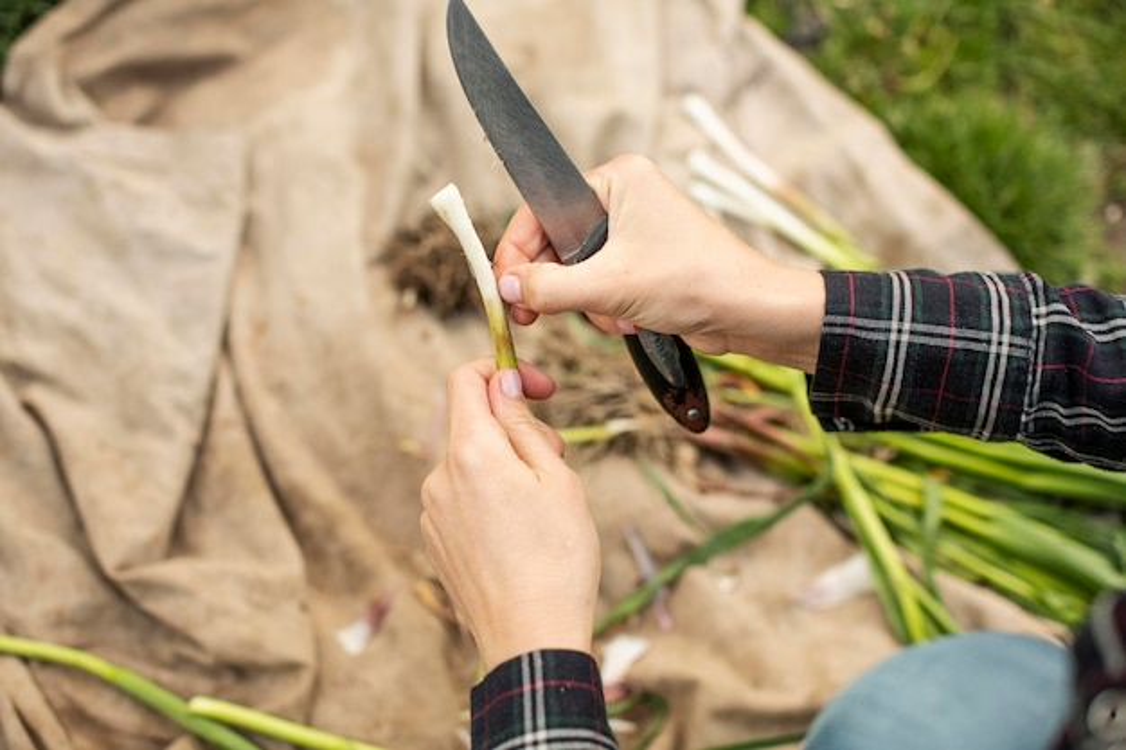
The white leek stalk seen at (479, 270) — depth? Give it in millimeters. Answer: ~786 mm
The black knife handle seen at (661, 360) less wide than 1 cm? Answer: No
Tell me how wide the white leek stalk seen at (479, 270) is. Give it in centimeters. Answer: ~1.1 cm
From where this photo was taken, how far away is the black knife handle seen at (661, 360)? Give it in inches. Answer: ~31.4 in
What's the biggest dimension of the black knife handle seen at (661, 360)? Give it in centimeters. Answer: ~11.1 cm
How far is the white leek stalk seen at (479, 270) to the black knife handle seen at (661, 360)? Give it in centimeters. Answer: ~9.8 cm
